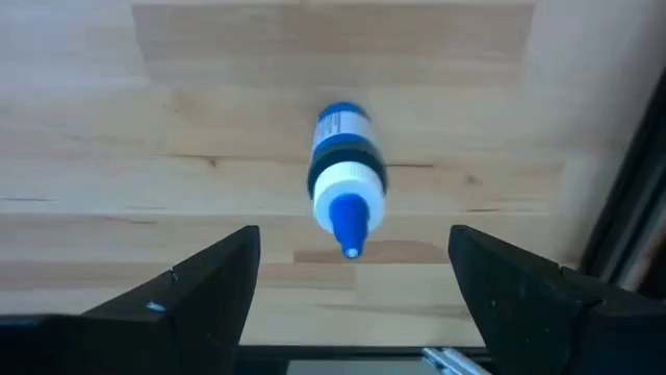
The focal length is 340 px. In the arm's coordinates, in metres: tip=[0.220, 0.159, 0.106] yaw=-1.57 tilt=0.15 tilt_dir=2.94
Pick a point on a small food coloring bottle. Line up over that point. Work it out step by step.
Small food coloring bottle: pixel (349, 188)
Spot straight below the gripper: (360, 192)
Offset right in the picture ≈ -0.005 m
Offset up in the picture ≈ 0.001 m
Picture right, in the arm's axes = (cos(yaw), sin(yaw)) = (cos(-1.57), sin(-1.57)) = (0.001, -1.000)
Picture up, in the arm's axes = (-sin(yaw), cos(yaw)) = (1.000, 0.001)
Move = offset right * picture right + offset up * picture up = -0.005 * (0.001, -1.000) + 0.001 * (1.000, 0.001) = (0.001, 0.005) m
Goal = tip + move = (0.220, 0.159) + (0.001, 0.005) = (0.221, 0.164) m
Distance to move = sqrt(0.001^2 + 0.005^2) = 0.005 m
Lined up before the move (within 0.02 m)? 0.005 < 0.02, so yes
